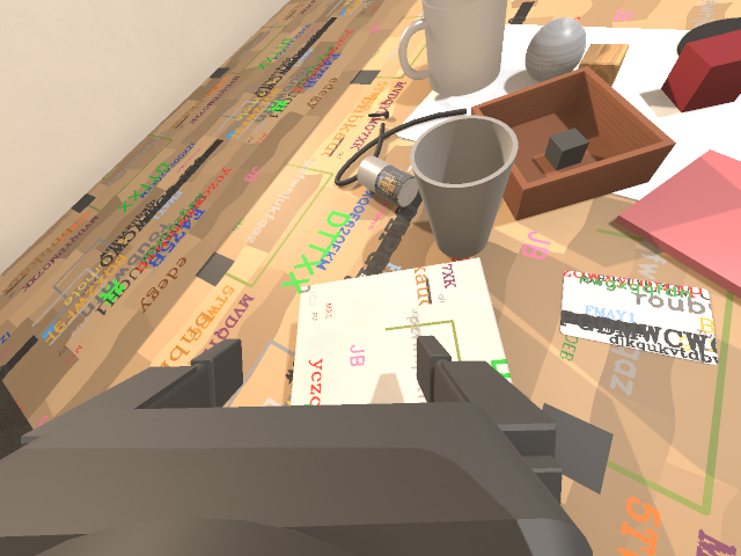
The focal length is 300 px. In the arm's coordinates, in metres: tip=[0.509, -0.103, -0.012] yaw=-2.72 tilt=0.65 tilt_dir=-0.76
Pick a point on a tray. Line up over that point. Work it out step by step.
Tray: pixel (595, 122)
Spot straight below the gripper: (360, 379)
Gap right in the image ~ 0.223 m
Gap up in the image ~ 0.232 m
Image right, in the arm's axes = (cos(yaw), sin(yaw)) = (cos(-2.72), sin(-2.72)) = (-0.912, -0.409)
Image up, in the arm's axes = (-sin(yaw), cos(yaw)) = (0.409, -0.912)
Move = gap right * image right + gap up * image up = 0.223 * (-0.912, -0.409) + 0.232 * (0.409, -0.912) = (-0.108, -0.303) m
New position = tip + move = (0.509, -0.103) + (-0.108, -0.303) = (0.401, -0.406) m
Length of the move = sqrt((-0.108)**2 + (-0.303)**2) = 0.322 m
Lined up already (within 0.02 m)? 0.322 >= 0.02, so no
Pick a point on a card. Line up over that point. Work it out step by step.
Card: pixel (639, 315)
Spot straight below the gripper: (360, 379)
Gap right in the image ~ 0.188 m
Gap up in the image ~ 0.041 m
Image right, in the arm's axes = (cos(yaw), sin(yaw)) = (cos(-2.72), sin(-2.72)) = (-0.912, -0.409)
Image up, in the arm's axes = (-sin(yaw), cos(yaw)) = (0.409, -0.912)
Move = gap right * image right + gap up * image up = 0.188 * (-0.912, -0.409) + 0.041 * (0.409, -0.912) = (-0.155, -0.114) m
New position = tip + move = (0.509, -0.103) + (-0.155, -0.114) = (0.354, -0.217) m
Length of the move = sqrt((-0.155)**2 + (-0.114)**2) = 0.192 m
Lined up already (within 0.02 m)? 0.192 >= 0.02, so no
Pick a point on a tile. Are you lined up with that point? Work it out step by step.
Tile: pixel (696, 218)
Spot straight below the gripper: (360, 379)
Gap right in the image ~ 0.248 m
Gap up in the image ~ 0.108 m
Image right, in the arm's axes = (cos(yaw), sin(yaw)) = (cos(-2.72), sin(-2.72)) = (-0.912, -0.409)
Image up, in the arm's axes = (-sin(yaw), cos(yaw)) = (0.409, -0.912)
Move = gap right * image right + gap up * image up = 0.248 * (-0.912, -0.409) + 0.108 * (0.409, -0.912) = (-0.182, -0.200) m
New position = tip + move = (0.509, -0.103) + (-0.182, -0.200) = (0.327, -0.303) m
Length of the move = sqrt((-0.182)**2 + (-0.200)**2) = 0.270 m
Lined up (within 0.02 m)? 0.270 >= 0.02, so no
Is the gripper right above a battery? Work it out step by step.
Battery: pixel (388, 181)
Spot straight below the gripper: (360, 379)
Gap right in the image ~ 0.021 m
Gap up in the image ~ 0.192 m
Image right, in the arm's axes = (cos(yaw), sin(yaw)) = (cos(-2.72), sin(-2.72)) = (-0.912, -0.409)
Image up, in the arm's axes = (-sin(yaw), cos(yaw)) = (0.409, -0.912)
Move = gap right * image right + gap up * image up = 0.021 * (-0.912, -0.409) + 0.192 * (0.409, -0.912) = (0.059, -0.184) m
New position = tip + move = (0.509, -0.103) + (0.059, -0.184) = (0.568, -0.287) m
Length of the move = sqrt(0.059**2 + (-0.184)**2) = 0.193 m
Lined up (within 0.02 m)? 0.193 >= 0.02, so no
